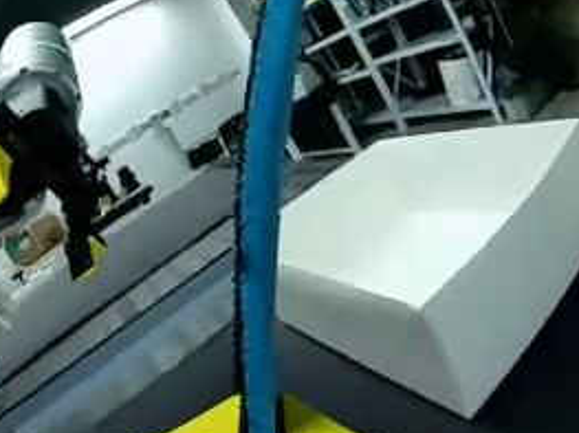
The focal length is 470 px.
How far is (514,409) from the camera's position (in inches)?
13.46

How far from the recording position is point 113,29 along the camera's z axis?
431.5cm

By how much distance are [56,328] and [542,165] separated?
54.11 inches

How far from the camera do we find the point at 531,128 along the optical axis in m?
0.474

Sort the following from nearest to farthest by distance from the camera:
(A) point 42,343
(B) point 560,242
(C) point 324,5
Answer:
(B) point 560,242
(A) point 42,343
(C) point 324,5

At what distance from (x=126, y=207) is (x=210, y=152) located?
0.845 meters

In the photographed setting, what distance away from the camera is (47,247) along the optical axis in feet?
12.785

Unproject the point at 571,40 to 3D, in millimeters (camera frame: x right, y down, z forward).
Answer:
(2913, -1816, 3877)

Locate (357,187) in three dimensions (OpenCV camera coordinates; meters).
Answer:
(0.092, -0.039, 0.622)

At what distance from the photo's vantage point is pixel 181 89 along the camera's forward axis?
4.606m

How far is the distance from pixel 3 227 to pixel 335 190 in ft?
1.467

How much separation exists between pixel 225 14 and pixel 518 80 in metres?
3.224

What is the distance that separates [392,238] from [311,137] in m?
3.879

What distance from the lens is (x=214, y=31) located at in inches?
186.21

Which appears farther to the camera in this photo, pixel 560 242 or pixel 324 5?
pixel 324 5

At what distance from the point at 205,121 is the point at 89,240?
4268 mm

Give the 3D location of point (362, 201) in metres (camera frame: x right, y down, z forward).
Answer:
(0.092, -0.020, 0.579)

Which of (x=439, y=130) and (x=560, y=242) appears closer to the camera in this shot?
(x=560, y=242)

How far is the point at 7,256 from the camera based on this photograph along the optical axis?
3820mm

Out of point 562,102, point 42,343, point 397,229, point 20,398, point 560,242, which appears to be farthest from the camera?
point 562,102

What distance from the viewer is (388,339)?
397 millimetres

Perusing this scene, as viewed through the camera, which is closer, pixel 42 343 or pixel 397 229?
pixel 397 229

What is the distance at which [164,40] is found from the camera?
4.526 m
